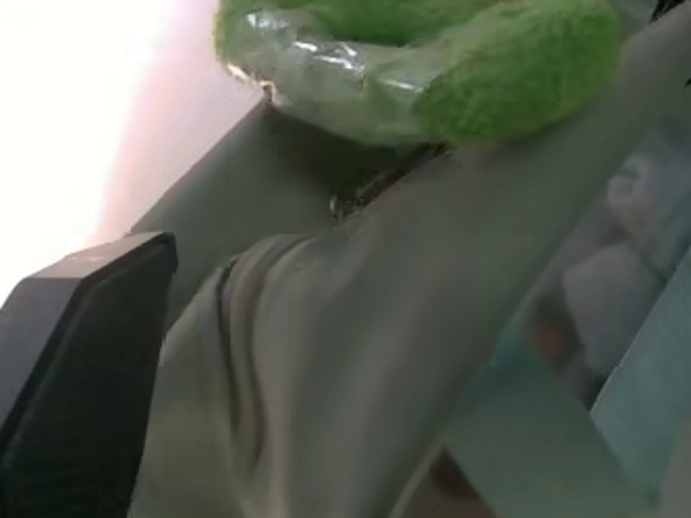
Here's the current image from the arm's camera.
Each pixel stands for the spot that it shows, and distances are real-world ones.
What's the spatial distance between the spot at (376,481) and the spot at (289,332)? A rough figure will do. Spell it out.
Three centimetres.
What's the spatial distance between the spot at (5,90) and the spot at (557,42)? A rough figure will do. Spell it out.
Thirty-nine centimetres.
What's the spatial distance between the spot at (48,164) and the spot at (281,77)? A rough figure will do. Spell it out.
Twenty-eight centimetres.
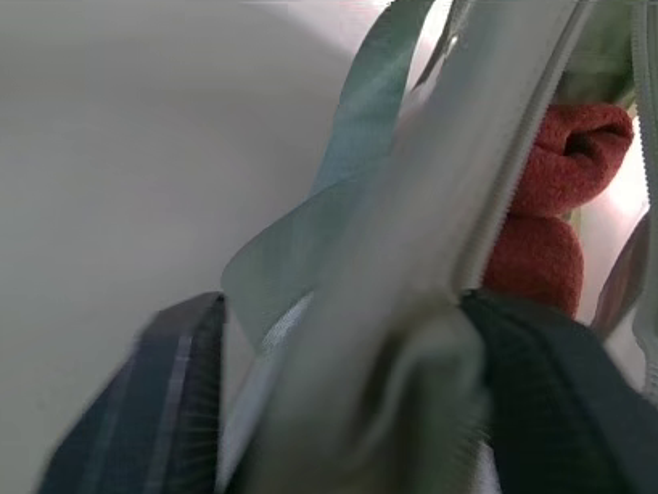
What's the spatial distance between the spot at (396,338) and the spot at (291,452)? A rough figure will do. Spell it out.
Two centimetres.
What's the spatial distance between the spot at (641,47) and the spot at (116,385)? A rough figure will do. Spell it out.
Twelve centimetres.
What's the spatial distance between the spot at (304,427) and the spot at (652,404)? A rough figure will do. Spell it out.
Four centimetres.
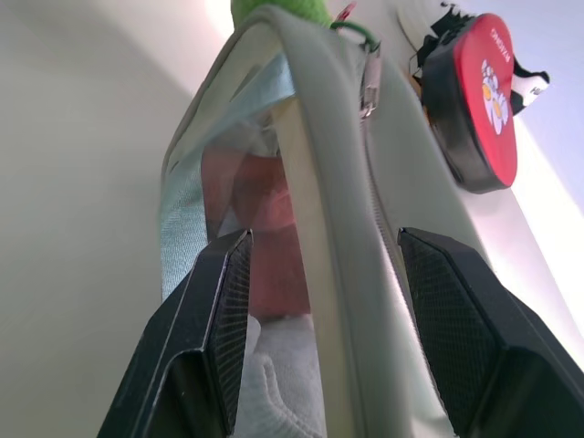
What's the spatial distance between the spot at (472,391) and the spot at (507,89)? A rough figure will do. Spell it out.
Fifty centimetres.
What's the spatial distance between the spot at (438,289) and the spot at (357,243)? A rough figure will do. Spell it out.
Two centimetres.
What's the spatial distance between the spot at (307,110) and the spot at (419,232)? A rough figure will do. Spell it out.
Four centimetres.
